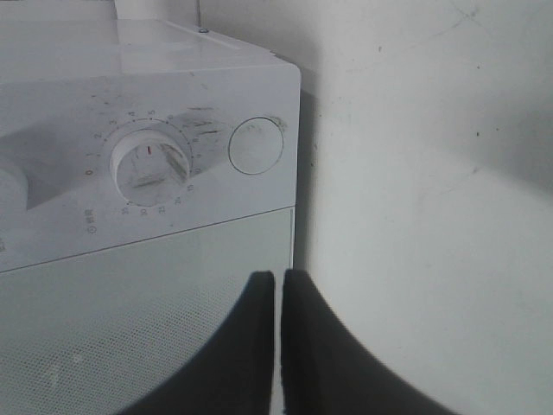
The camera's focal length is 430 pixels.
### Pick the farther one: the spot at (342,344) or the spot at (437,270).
It's the spot at (437,270).

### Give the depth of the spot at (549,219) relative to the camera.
About 5.8 inches from the camera.

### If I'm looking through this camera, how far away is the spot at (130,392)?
11.1 inches or so.

